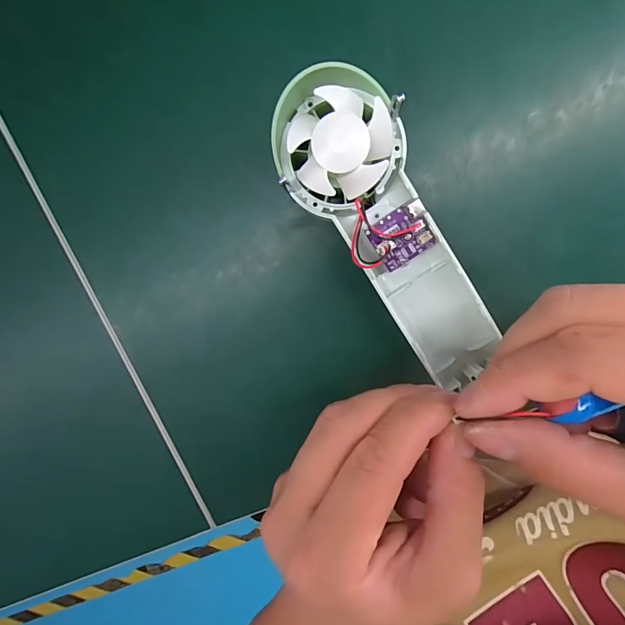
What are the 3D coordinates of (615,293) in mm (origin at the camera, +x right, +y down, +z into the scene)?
(95, -6, 116)

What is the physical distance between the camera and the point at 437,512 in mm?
139

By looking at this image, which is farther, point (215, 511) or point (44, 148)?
point (215, 511)

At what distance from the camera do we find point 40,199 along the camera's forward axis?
218 mm

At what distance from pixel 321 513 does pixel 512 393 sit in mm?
77

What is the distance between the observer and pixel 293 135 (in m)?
0.169

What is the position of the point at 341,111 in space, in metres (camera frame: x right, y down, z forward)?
(0.013, -0.089, 0.164)

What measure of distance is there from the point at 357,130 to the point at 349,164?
14 mm

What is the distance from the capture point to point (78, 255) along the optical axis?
8.82 inches

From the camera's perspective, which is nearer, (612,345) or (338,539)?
(612,345)

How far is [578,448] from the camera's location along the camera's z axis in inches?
4.68

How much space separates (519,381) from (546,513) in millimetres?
137

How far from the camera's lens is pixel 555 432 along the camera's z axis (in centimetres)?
12.2

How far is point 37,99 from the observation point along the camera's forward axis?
21.9 cm

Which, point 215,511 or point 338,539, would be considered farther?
point 215,511

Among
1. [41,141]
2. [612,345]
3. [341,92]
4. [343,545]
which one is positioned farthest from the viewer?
[41,141]

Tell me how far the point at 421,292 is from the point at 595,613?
7.14 inches

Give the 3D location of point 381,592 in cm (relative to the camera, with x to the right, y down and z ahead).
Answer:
(2.4, 9.9, 13.1)

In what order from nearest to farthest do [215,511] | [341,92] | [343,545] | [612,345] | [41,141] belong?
1. [612,345]
2. [343,545]
3. [341,92]
4. [41,141]
5. [215,511]

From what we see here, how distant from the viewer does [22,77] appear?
215mm

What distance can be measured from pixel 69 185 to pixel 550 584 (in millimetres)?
356

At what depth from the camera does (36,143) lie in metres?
0.217

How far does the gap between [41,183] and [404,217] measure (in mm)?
210
